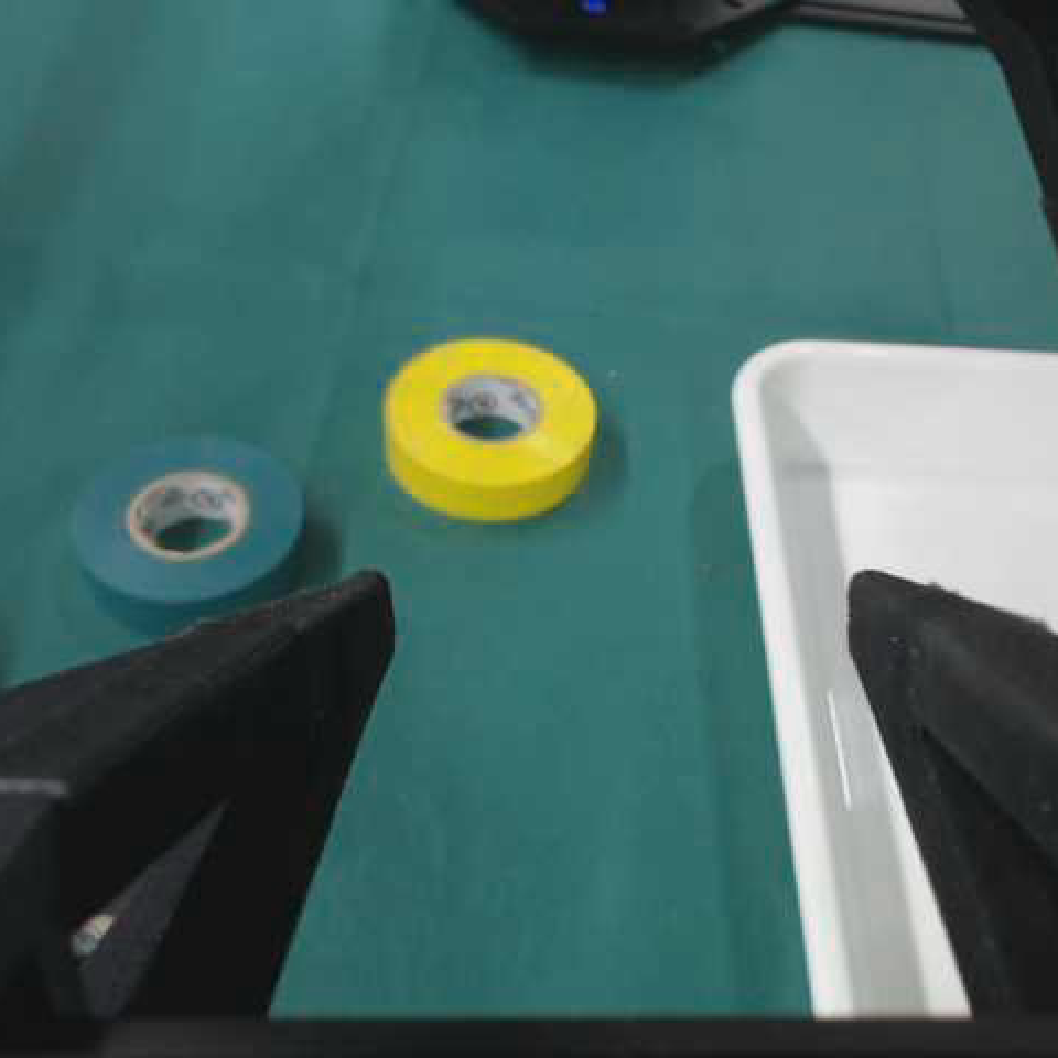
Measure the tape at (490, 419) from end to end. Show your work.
True span ≈ 7.1 cm
Edges: (384, 430), (596, 430)
Span in pixels = 596 − 384 = 212 px
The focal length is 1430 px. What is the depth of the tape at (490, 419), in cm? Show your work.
Distance from the camera = focal length × true span / span in pixels = 1430 × 7.1 / 212 = 47.9 cm
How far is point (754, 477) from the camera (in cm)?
45.6
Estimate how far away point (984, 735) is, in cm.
11.4
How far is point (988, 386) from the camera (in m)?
0.511
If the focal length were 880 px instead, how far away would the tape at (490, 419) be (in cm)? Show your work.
Distance from the camera = focal length × true span / span in pixels = 880 × 7.1 / 212 = 29.5 cm
